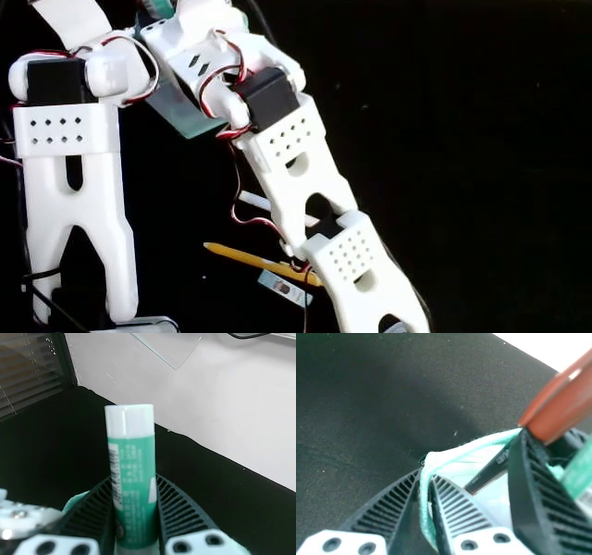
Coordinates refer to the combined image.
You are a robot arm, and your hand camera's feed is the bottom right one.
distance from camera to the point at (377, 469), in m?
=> 0.247
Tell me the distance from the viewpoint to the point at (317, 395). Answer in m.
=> 0.236
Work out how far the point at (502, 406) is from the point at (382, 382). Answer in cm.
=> 15.5
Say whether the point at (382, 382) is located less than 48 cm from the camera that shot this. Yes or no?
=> yes
